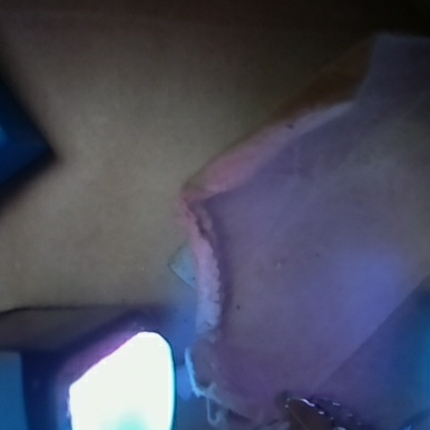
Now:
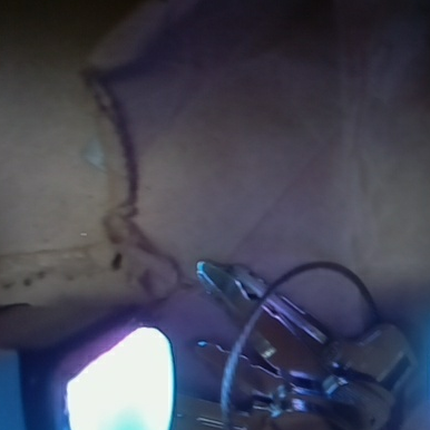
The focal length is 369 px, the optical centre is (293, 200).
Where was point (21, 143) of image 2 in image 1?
[105, 250]
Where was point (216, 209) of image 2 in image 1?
[311, 334]
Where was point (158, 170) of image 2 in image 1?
[252, 289]
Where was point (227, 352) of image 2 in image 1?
out of view
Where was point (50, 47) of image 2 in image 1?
[145, 144]
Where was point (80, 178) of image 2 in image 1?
[166, 292]
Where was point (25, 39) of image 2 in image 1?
[116, 133]
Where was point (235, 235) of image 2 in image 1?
[329, 363]
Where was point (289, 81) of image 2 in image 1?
[404, 192]
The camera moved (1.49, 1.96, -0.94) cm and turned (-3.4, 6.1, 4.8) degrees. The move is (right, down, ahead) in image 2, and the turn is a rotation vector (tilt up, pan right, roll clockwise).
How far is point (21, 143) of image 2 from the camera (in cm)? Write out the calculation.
Same point in image 1: (105, 250)
Lens distortion: too large to triangulate
Depth ≈ 7.0 cm
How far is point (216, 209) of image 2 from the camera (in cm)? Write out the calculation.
Same point in image 1: (311, 334)
Lens distortion: small
Without the rotation = (311, 334) rotated by (3.4, -6.1, -4.8) degrees = (282, 309)
Disparity in y = 309 − 209 = 100 px
Pixels from centre = 309 − 200 = 109 px
Depth = (focal length × move down − pixels from centre × move ahead) ÷ disparity = (369 × 1.96 − 109 × (-0.94)) ÷ 100 = (723.24 − (-102.46)) ÷ 100 = 825.7 ÷ 100 = 8.3 cm
